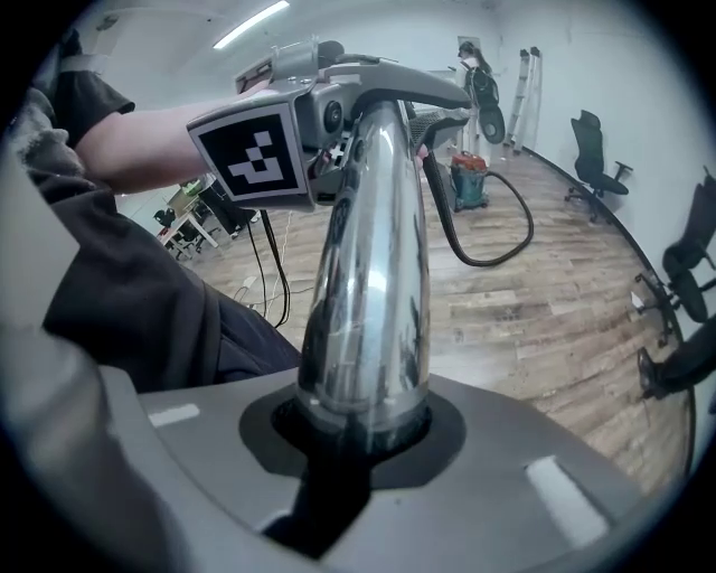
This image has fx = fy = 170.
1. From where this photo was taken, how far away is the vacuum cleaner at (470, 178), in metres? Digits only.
1.083
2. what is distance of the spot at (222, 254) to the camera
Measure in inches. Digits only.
81.9
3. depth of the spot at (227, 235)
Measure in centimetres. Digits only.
245.4
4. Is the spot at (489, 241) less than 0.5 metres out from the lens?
no
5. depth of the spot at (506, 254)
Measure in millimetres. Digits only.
951
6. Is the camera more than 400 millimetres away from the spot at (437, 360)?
yes
